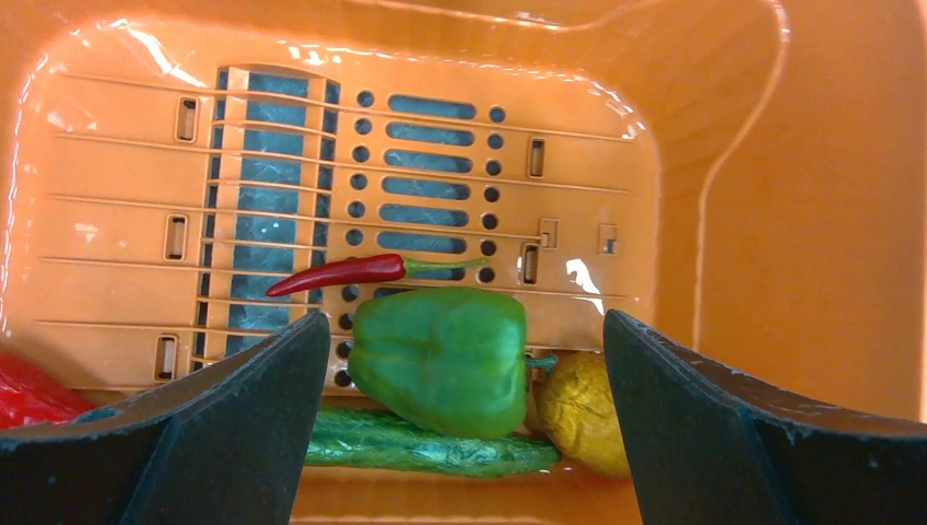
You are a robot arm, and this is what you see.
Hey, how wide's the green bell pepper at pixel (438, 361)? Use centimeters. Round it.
About 8 cm
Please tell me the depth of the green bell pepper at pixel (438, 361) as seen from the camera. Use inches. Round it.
About 8 in
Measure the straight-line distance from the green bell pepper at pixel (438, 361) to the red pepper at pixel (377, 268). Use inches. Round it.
About 3 in
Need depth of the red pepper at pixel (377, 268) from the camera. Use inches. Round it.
About 10 in
